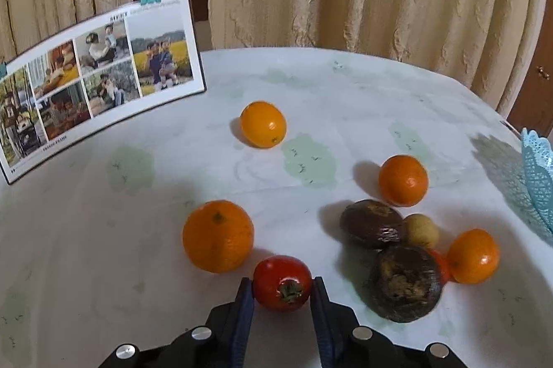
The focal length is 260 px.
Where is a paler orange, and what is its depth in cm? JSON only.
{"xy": [264, 124], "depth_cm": 19.5}
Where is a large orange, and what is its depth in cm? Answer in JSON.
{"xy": [218, 235], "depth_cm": 12.3}
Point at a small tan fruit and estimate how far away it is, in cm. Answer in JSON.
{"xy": [422, 230], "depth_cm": 14.2}
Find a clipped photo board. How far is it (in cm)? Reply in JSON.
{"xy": [93, 82], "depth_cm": 20.0}
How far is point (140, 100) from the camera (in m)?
0.246
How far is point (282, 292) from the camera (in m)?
0.112
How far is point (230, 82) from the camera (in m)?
0.304
